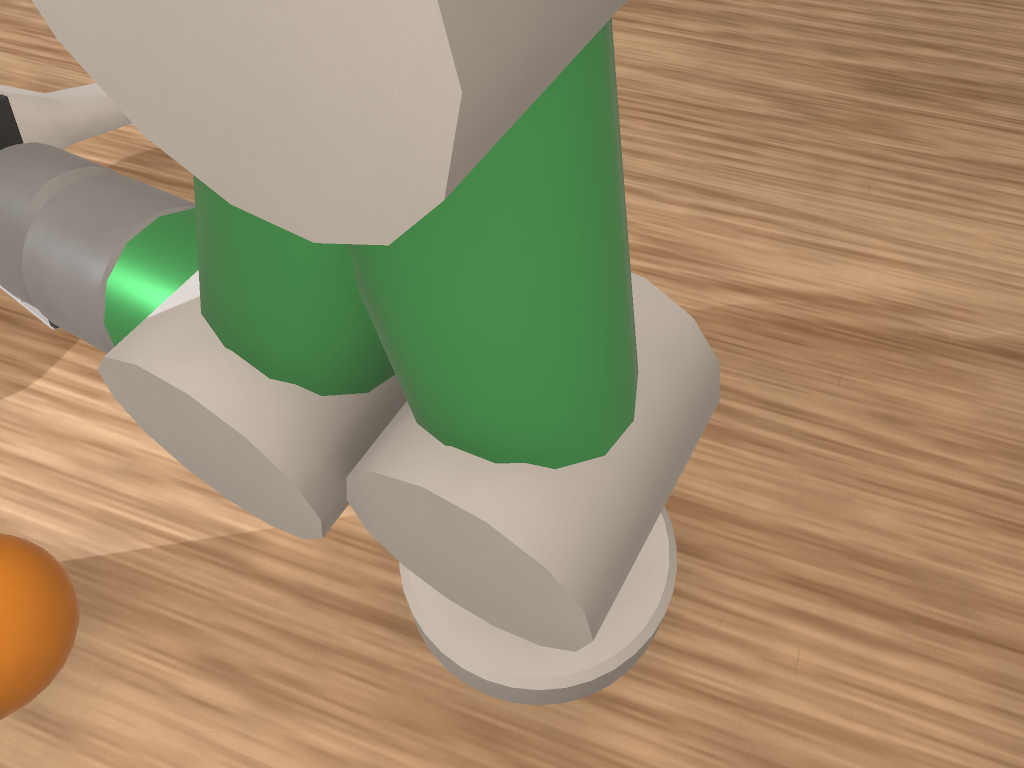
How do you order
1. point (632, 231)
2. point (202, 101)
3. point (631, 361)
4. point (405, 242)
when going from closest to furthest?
1. point (202, 101)
2. point (405, 242)
3. point (631, 361)
4. point (632, 231)

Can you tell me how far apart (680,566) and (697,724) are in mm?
72

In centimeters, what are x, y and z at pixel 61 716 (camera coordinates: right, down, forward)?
(-20.0, 14.8, 34.8)

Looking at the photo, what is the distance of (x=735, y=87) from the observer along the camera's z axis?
1.966 ft

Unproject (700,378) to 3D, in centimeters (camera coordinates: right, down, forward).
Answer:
(6.5, -0.2, 27.1)

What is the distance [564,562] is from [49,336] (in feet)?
1.283

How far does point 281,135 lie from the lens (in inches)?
5.20

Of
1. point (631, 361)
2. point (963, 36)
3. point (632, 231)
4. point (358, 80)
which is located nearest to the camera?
point (358, 80)

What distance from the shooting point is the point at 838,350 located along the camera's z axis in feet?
1.497

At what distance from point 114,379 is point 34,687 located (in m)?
0.152

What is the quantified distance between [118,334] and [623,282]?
0.667 ft

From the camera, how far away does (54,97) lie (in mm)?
478

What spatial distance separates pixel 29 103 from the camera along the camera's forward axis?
0.458m

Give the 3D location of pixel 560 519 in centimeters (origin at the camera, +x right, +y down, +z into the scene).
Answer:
(1.4, 3.9, 22.6)

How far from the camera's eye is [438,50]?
0.100m

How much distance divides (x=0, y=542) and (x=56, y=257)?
0.124 m

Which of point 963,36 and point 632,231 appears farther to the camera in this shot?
point 963,36

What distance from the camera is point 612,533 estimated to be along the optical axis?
23.9 cm

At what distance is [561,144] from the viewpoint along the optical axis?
156 millimetres

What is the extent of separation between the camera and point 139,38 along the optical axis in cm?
13.3

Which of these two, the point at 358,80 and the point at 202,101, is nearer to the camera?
the point at 358,80

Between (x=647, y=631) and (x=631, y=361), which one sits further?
(x=647, y=631)

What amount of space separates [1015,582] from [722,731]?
16.4 centimetres
